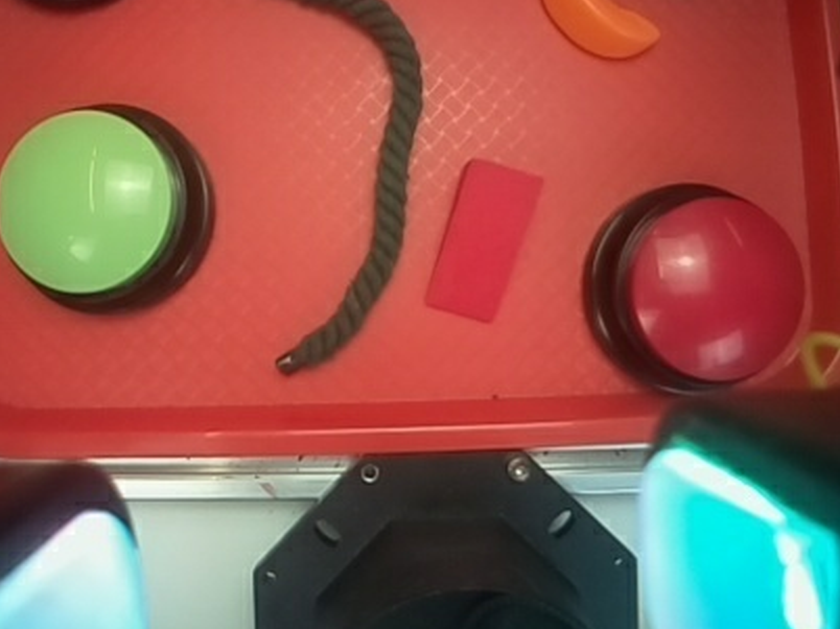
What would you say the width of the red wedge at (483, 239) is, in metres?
About 0.031 metres.

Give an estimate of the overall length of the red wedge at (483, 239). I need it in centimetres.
About 6.3 centimetres.

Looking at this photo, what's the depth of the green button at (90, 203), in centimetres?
About 25.0 centimetres.

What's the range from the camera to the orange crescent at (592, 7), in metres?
About 0.285 metres.

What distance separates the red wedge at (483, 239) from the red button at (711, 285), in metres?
About 0.088 metres.

